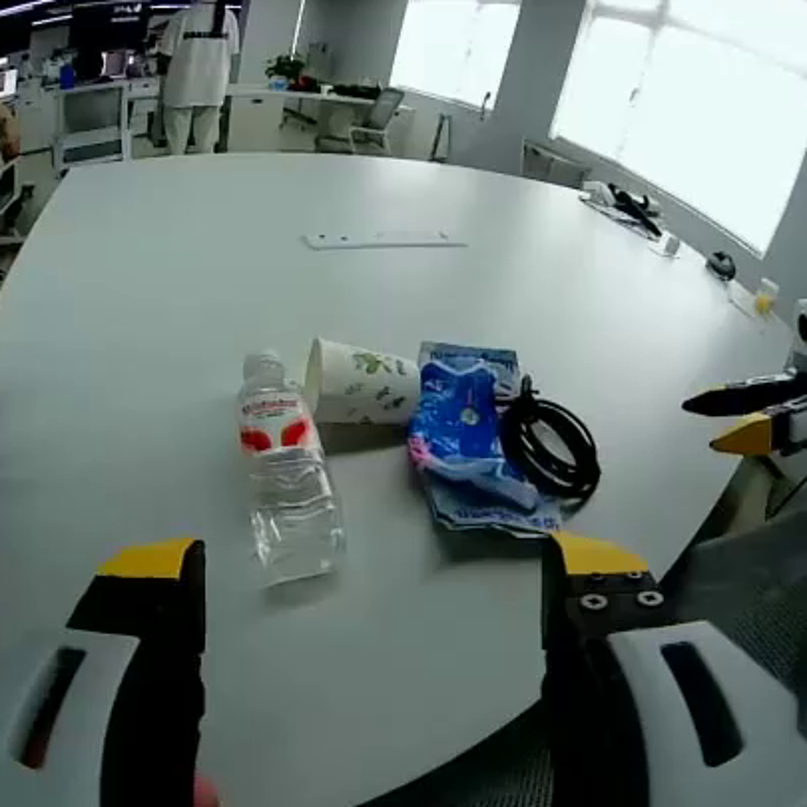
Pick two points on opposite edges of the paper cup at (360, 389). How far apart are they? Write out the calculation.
True size: about 5.5 cm
Edges: (354, 424), (368, 351)
Size in pixels = sqrt((368 - 354)^2 + (424 - 351)^2) = 74 px
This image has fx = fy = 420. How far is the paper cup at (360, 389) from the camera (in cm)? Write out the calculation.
Depth = focal length * true size / size in pixels = 420 * 5.5 / 74 = 31.2 cm
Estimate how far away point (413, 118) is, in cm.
362.5
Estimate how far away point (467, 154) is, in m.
3.277
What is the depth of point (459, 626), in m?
0.223
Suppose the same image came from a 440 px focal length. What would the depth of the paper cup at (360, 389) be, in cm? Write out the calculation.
Depth = focal length * true size / size in pixels = 440 * 5.5 / 74 = 32.7 cm
